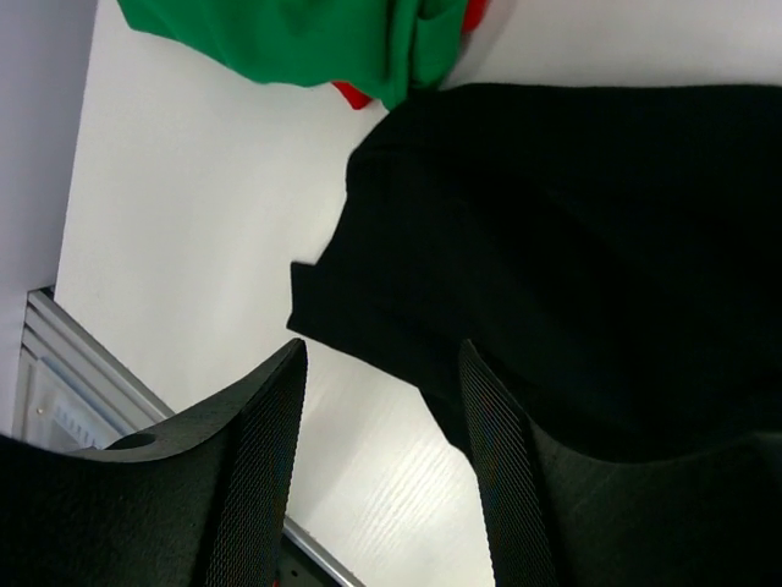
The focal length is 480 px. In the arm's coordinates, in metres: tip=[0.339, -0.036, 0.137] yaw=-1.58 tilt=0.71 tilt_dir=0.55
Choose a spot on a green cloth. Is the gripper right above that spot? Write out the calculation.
Green cloth: at (389, 48)
Where the gripper would land: (468, 279)
Error right in the picture ≈ -0.035 m
Error up in the picture ≈ 0.104 m
Picture right, in the arm's axes = (cos(yaw), sin(yaw)) = (cos(-1.58), sin(-1.58)) = (-0.009, -1.000)
Picture up, in the arm's axes = (-sin(yaw), cos(yaw)) = (1.000, -0.009)
Move = error right × picture right + error up × picture up = -0.035 × (-0.009, -1.000) + 0.104 × (1.000, -0.009) = (0.104, 0.034) m
New position = tip + move = (0.339, -0.036) + (0.104, 0.034) = (0.443, -0.002) m
Distance to move = √(0.104² + 0.034²) = 0.109 m
Lined up (within 0.02 m)? 0.109 ≥ 0.02, so no
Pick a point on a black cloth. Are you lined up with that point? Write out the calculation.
Black cloth: at (588, 232)
Where the gripper would land: (468, 279)
Error right in the picture ≈ 0.053 m
Error up in the picture ≈ 0.025 m
Picture right, in the arm's axes = (cos(yaw), sin(yaw)) = (cos(-1.58), sin(-1.58)) = (-0.009, -1.000)
Picture up, in the arm's axes = (-sin(yaw), cos(yaw)) = (1.000, -0.009)
Move = error right × picture right + error up × picture up = 0.053 × (-0.009, -1.000) + 0.025 × (1.000, -0.009) = (0.025, -0.053) m
New position = tip + move = (0.339, -0.036) + (0.025, -0.053) = (0.364, -0.089) m
Distance to move = √(0.025² + (-0.053)²) = 0.059 m
Lined up (within 0.02 m)? 0.059 ≥ 0.02, so no
